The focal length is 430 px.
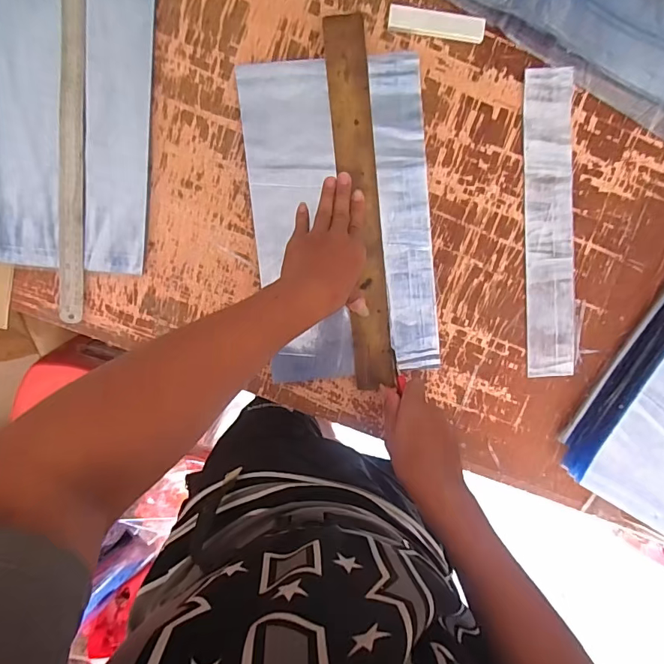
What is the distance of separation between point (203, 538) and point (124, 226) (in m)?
0.369

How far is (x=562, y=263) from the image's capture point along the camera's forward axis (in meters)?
0.543

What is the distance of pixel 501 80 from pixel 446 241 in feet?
0.670

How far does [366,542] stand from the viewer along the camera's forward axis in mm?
370

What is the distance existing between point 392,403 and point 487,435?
0.534ft

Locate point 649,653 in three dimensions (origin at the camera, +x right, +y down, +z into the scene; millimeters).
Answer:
(1264, 1278, 1663)

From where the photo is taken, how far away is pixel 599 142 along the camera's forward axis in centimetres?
53.3

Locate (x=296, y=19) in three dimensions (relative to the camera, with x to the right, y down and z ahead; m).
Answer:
(-0.041, -0.371, 0.518)

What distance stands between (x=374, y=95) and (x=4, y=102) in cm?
42.9

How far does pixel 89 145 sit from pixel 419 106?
1.288 feet

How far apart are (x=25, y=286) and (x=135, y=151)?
217 mm

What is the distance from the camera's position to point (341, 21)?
0.499m

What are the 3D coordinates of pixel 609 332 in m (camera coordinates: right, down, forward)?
(0.362, 0.000, 0.550)

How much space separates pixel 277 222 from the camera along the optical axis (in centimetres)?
52.6

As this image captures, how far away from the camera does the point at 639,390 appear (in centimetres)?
49.9

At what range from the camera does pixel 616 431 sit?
0.500m

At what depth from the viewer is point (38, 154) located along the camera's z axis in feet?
1.710

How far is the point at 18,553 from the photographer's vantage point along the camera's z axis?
0.606ft
